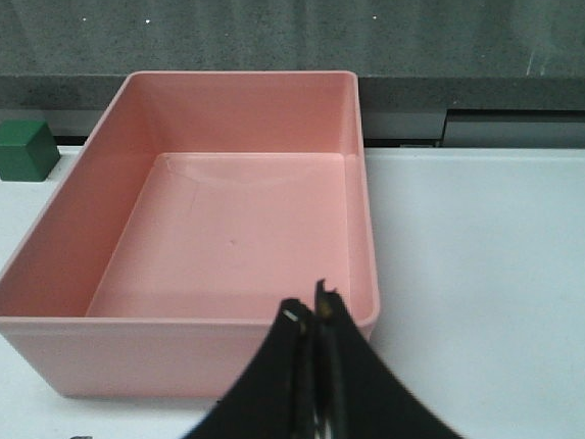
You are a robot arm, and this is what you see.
point-to-point distance pixel [96, 120]–the pink bin at [185, 322]:
378 mm
pixel [206, 43] depth from viewpoint:
595 mm
dist pixel [563, 143] to pixel [104, 236]:
509 mm
camera depth of the pink bin at [185, 322]:
296 mm
Distance (pixel [484, 56], pixel [206, 43]):
319 mm
camera-to-pixel [516, 297] distance:
426 mm
